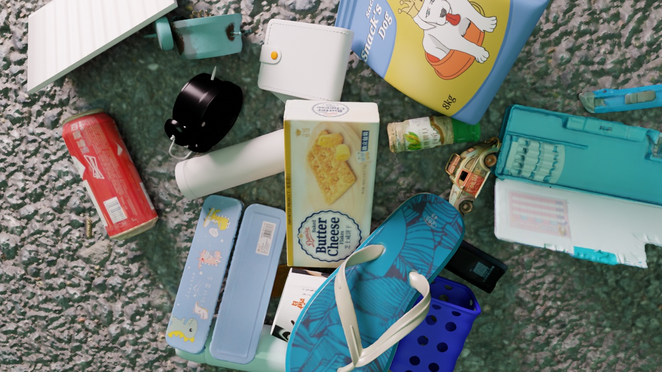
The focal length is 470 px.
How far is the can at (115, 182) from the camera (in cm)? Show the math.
Opposite edges: (81, 113), (137, 234)
Actual size ≈ 17.7 cm
Apparent size = √((137 − 81)² + (234 − 113)²) = 133 px
Distance from the camera = focal length × actual size / apparent size = 470 × 17.7 / 133 = 62.5 cm
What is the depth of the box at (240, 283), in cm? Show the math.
Opposite edges: (233, 198), (200, 362)
Actual size ≈ 22.1 cm
Apparent size = √((233 − 200)² + (362 − 198)²) = 167 px
Distance from the camera = focal length × actual size / apparent size = 470 × 22.1 / 167 = 62.2 cm
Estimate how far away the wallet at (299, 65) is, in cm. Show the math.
Opposite edges: (259, 60), (348, 60)
Actual size ≈ 10.8 cm
Apparent size = 348 − 259 = 89 px
Distance from the camera = focal length × actual size / apparent size = 470 × 10.8 / 89 = 57.0 cm
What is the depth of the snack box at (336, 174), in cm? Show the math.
Opposite edges: (330, 101), (324, 267)
Actual size ≈ 20.1 cm
Apparent size = √((330 − 324)² + (267 − 101)²) = 166 px
Distance from the camera = focal length × actual size / apparent size = 470 × 20.1 / 166 = 56.9 cm
